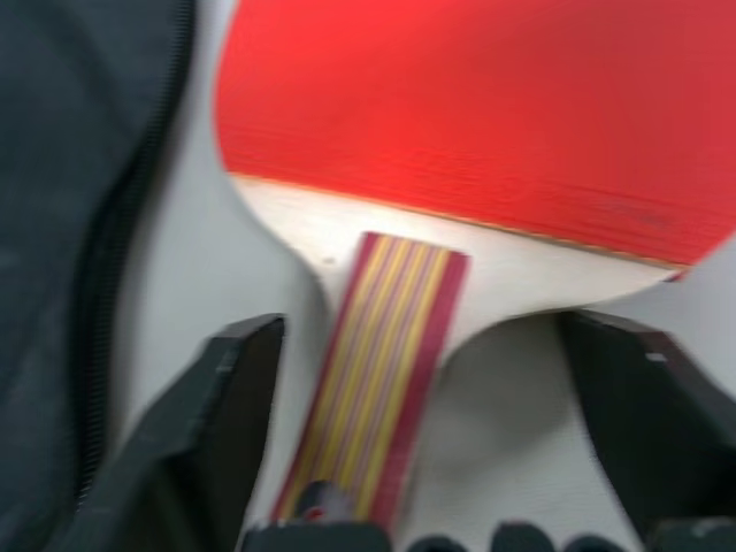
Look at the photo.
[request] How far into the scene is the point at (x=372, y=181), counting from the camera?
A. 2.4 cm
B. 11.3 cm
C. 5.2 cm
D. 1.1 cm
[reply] B.
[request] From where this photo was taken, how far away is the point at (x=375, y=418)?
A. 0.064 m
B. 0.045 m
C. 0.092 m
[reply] C.
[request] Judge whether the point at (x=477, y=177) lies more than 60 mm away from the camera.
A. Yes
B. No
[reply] A.
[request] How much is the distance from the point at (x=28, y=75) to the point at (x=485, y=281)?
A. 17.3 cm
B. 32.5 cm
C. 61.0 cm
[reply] A.
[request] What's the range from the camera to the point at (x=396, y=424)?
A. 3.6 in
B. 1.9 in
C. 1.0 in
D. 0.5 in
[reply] A.
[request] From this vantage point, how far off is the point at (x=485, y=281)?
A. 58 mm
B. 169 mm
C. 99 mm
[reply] C.
